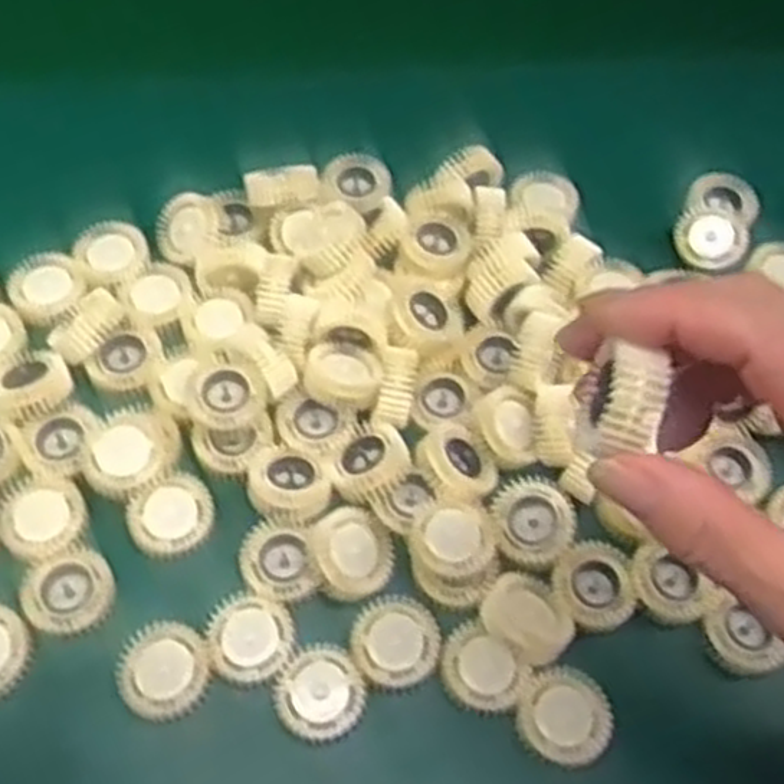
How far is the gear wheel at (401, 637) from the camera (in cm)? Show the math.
Opposite edges: (395, 596), (395, 690)
Physical size ≈ 3.4 cm
Size in pixels = 690 - 596 = 94 px
Focal length ≈ 1070 px
Distance from the camera = focal length × physical size / size in pixels = 1070 × 3.4 / 94 = 38.7 cm
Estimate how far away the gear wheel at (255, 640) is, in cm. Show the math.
Opposite edges: (250, 594), (250, 684)
Physical size ≈ 3.2 cm
Size in pixels = 684 - 594 = 90 px
Distance from the camera = focal length × physical size / size in pixels = 1070 × 3.2 / 90 = 38.0 cm
